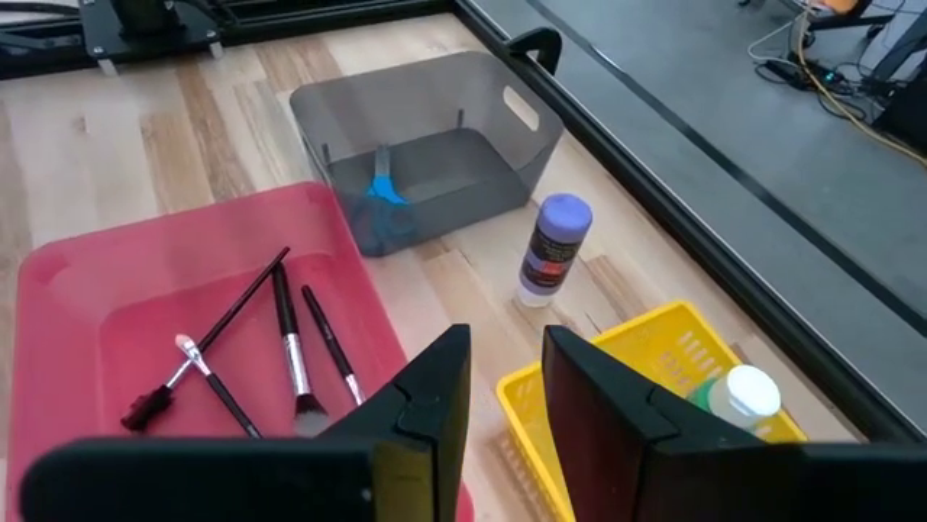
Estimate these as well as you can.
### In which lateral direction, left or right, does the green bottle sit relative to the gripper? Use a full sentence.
The lateral correction needed for the green bottle is to the right.

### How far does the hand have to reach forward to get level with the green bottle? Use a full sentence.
The remaining forward travel before the fingers are even with the green bottle is 4.0 inches.

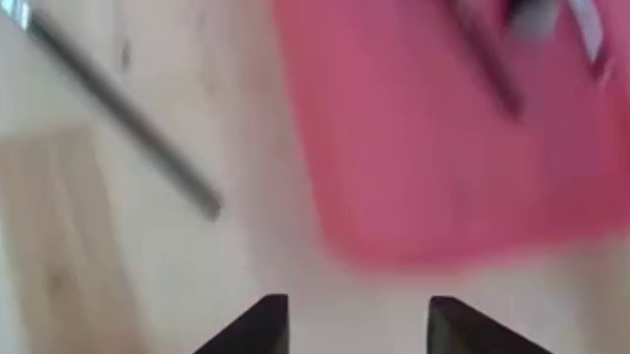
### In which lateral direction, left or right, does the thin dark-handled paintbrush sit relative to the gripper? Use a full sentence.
The lateral correction needed for the thin dark-handled paintbrush is to the left.

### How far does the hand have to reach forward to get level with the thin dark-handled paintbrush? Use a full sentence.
The remaining forward travel before the fingers are even with the thin dark-handled paintbrush is 5.9 inches.

